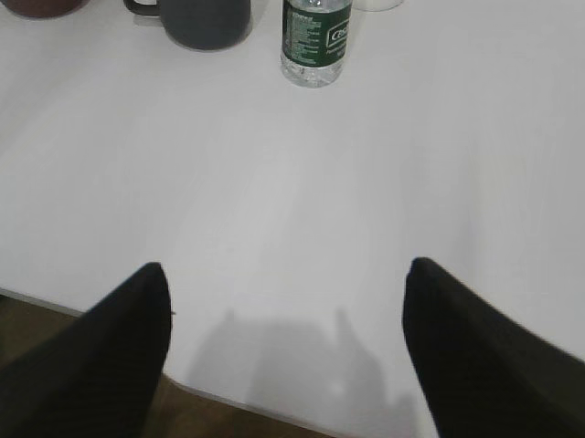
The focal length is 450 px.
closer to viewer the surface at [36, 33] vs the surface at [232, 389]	surface at [232, 389]
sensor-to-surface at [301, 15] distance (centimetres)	34.5
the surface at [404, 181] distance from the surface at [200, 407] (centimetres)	21.2
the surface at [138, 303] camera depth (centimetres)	9.8
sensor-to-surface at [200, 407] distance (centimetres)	25.3
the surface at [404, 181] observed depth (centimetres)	34.7
